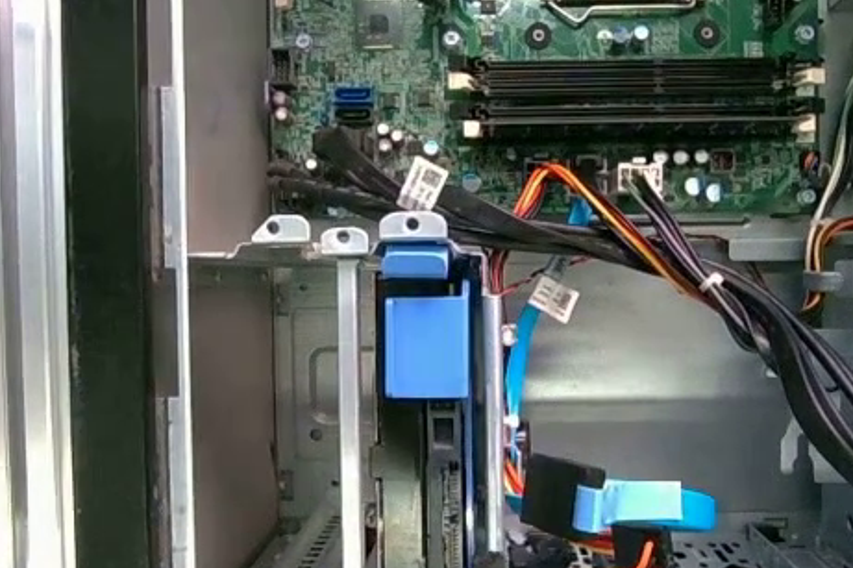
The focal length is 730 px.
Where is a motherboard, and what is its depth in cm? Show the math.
Pixel: (500, 10)
Endpoints: (271, 29), (818, 29)
Apparent size = 818 - 271 = 547 px
True size ~ 24.3 cm
Distance = focal length * true size / apparent size = 730 * 24.3 / 547 = 32.4 cm
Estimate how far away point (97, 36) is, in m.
0.17
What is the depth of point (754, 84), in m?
0.32
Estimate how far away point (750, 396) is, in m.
0.34
